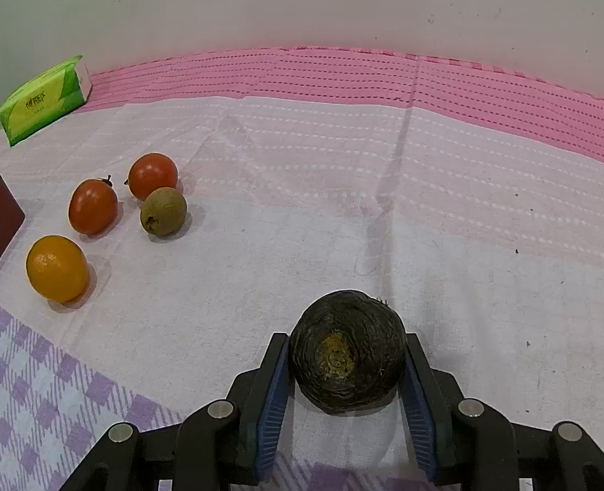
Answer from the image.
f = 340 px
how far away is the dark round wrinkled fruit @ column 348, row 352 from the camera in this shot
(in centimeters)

10.2cm.

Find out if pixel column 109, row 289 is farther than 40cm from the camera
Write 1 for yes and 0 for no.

0

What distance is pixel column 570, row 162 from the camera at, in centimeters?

19.5cm.

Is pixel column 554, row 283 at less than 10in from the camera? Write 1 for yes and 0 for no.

1

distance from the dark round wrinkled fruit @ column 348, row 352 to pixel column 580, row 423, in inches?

4.0in.

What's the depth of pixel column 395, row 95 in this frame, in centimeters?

26.2cm.

